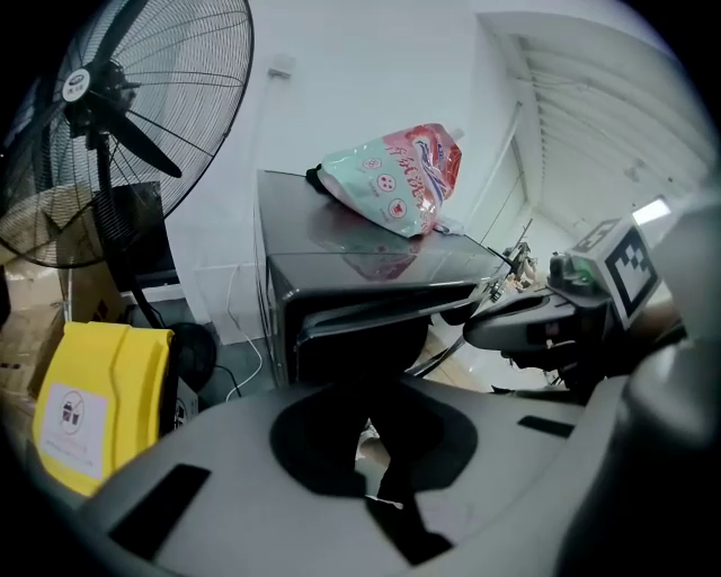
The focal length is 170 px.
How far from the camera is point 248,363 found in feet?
2.46

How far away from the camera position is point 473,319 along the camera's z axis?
161 mm

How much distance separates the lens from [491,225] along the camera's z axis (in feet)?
6.84

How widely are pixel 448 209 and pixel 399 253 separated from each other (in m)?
1.56

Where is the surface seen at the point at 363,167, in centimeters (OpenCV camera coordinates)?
(-0.1, -14.3, 17.9)

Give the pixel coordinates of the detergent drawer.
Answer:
(379,310)

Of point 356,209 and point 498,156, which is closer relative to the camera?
point 356,209

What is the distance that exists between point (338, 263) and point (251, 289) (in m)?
0.83

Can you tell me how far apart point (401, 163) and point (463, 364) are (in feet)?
7.89

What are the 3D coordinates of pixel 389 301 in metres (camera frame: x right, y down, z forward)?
(0.018, 0.010, 0.121)

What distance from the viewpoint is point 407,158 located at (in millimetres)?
187

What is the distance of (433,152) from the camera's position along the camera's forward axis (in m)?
0.24

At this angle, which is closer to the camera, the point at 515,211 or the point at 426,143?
the point at 426,143

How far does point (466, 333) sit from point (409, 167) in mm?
207

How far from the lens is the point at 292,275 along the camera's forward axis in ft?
0.33

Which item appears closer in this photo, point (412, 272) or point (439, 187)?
point (412, 272)

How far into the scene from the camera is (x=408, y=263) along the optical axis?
0.15 metres

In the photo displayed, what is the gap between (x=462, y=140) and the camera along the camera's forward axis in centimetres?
89.8
